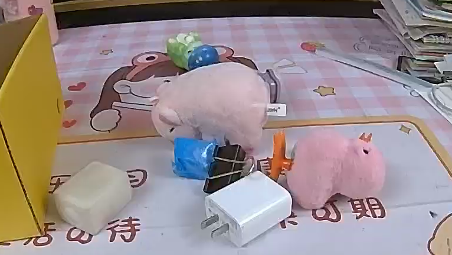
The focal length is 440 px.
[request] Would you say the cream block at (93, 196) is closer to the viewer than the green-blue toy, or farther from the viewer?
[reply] Closer
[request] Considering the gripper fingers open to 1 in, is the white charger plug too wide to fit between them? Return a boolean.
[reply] True
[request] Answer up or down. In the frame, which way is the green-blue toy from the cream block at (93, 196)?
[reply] Up
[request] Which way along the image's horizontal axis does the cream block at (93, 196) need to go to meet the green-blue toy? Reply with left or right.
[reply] Right
